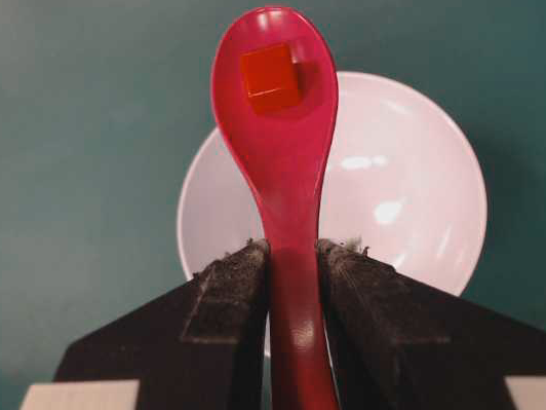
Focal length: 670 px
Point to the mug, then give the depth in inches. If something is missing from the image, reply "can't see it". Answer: can't see it
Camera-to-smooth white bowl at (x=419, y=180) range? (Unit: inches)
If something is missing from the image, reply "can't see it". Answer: I'd estimate 13.9 inches.
